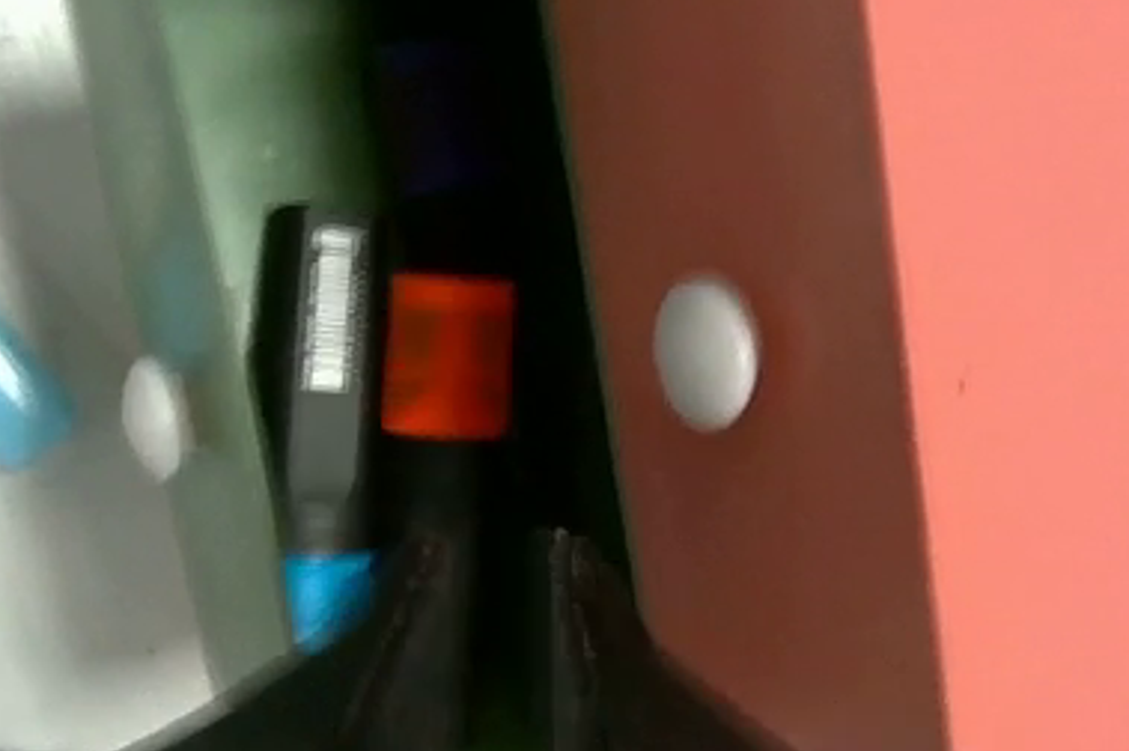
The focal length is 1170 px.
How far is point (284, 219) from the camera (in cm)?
24.2
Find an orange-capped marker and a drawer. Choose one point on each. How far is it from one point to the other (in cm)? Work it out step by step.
Orange-capped marker: at (451, 359), depth ≈ 24.2 cm
Drawer: at (159, 153), depth ≈ 18.6 cm
Gap in the image plane ≈ 5.1 cm
Depth gap = 24.2 - 18.6 = 5.6 cm
Straight-line distance = √(gap in the image plane² + depth gap²) = √(5.1² + 5.6²) = 7.6 cm
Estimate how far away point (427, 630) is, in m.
0.108
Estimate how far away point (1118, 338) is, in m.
0.166
